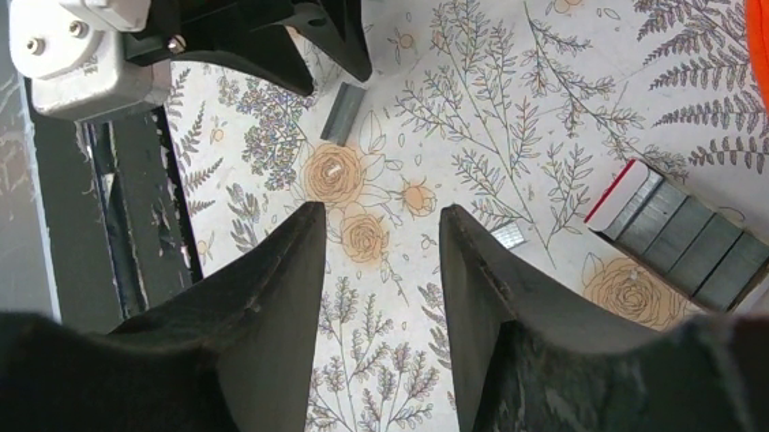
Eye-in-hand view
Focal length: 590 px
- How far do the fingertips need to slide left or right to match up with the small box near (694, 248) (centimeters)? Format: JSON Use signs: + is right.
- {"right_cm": 13.7}
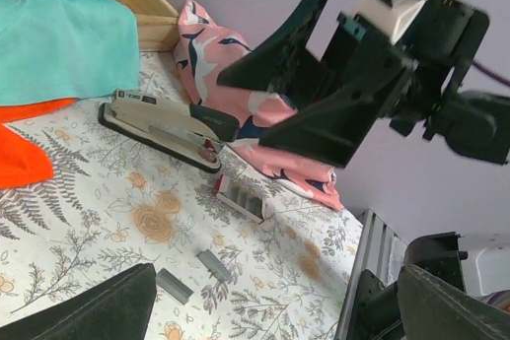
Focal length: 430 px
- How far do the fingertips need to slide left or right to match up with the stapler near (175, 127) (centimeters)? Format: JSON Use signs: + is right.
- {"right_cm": -12.5}
